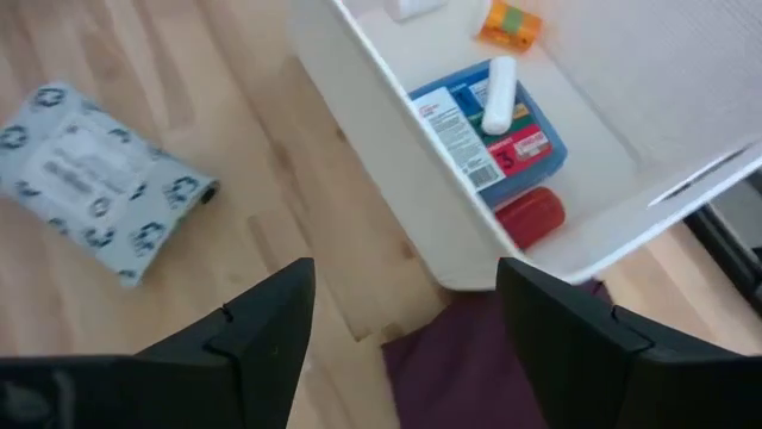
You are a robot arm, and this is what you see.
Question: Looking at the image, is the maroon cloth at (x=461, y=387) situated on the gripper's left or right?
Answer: right

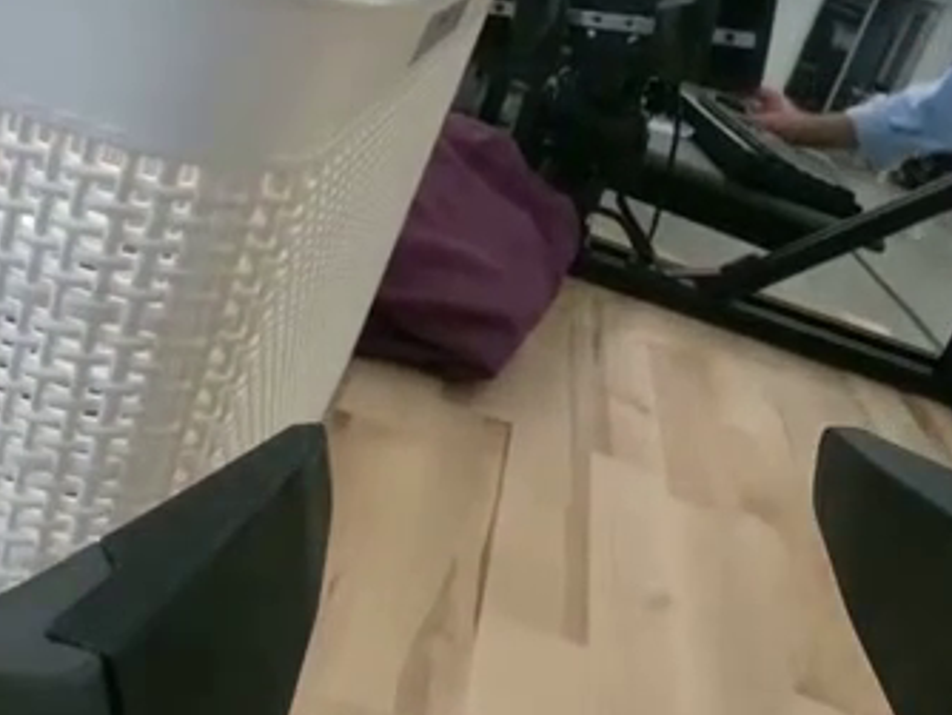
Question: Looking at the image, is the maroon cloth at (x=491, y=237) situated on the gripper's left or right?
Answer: left

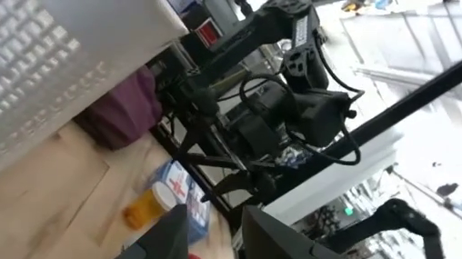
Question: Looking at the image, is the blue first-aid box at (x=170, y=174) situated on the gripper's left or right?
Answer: left

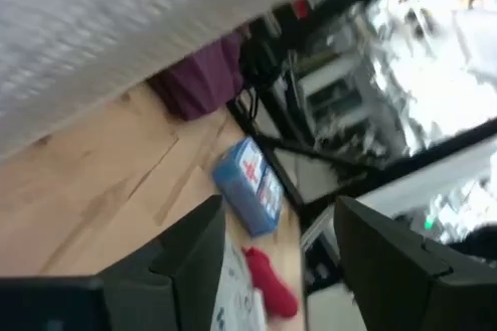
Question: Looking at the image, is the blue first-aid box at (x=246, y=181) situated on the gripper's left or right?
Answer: left

